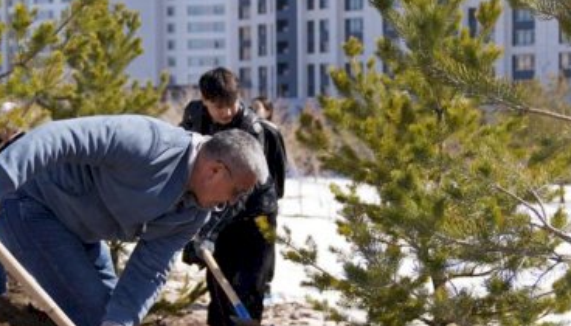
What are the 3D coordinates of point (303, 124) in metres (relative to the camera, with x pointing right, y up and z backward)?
(0.12, 0.26, -7.10)

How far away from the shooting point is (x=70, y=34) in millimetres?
6482

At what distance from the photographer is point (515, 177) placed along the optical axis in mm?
3602

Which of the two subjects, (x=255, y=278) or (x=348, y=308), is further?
(x=255, y=278)

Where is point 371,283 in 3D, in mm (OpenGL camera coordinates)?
(328, -458, -3922)

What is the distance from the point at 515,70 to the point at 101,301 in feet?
181

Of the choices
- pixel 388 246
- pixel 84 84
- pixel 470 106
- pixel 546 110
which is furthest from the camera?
pixel 84 84

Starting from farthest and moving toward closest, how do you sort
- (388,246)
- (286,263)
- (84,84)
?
(286,263)
(84,84)
(388,246)

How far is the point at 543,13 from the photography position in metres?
3.44

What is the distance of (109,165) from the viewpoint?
395 cm

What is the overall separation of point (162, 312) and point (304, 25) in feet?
197

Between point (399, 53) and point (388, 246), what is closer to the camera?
point (388, 246)

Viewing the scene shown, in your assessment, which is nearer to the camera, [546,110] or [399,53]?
[546,110]

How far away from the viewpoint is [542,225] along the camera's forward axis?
3.60 meters

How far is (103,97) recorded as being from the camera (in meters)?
9.63

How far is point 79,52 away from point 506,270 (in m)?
3.83

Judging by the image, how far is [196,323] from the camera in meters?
7.98

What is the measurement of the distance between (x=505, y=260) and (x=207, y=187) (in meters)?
1.13

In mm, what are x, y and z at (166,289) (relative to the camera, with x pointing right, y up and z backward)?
(-1075, -1149, -9456)

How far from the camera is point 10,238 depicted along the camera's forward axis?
4.28m

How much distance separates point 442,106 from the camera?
5310 mm

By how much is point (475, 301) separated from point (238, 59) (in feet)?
225

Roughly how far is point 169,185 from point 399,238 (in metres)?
1.14
